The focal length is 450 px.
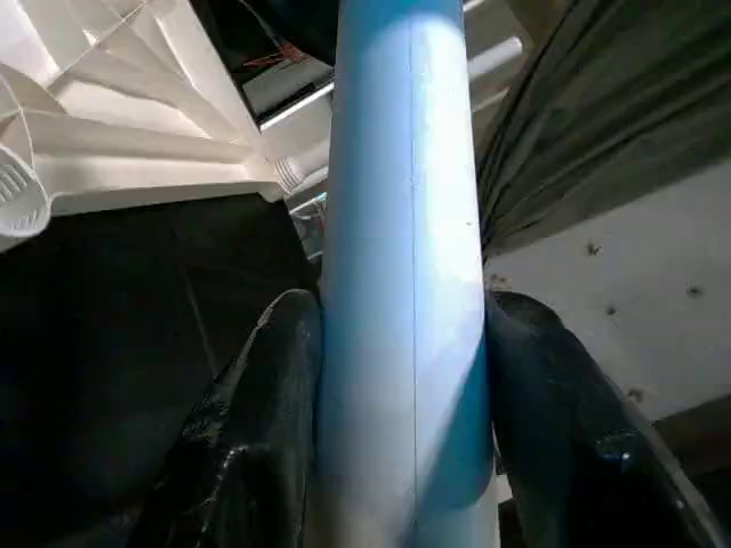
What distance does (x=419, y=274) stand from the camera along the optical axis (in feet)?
0.30

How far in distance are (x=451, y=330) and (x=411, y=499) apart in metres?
0.03

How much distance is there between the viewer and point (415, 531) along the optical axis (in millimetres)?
79

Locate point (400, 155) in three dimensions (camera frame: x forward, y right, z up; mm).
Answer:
(101, 8, 27)

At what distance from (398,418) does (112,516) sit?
20.3cm

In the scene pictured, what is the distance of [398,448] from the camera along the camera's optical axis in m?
0.08

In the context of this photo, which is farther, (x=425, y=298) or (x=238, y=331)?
(x=238, y=331)

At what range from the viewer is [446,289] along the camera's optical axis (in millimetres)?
92

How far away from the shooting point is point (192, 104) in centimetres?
49.4

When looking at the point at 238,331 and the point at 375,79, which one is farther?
the point at 238,331

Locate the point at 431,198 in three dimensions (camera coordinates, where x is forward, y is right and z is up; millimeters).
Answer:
(99, 14, 17)

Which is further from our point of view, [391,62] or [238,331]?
[238,331]

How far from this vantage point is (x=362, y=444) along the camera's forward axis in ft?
0.28

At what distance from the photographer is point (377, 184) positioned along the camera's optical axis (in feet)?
0.33

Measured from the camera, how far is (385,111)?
10.6 cm
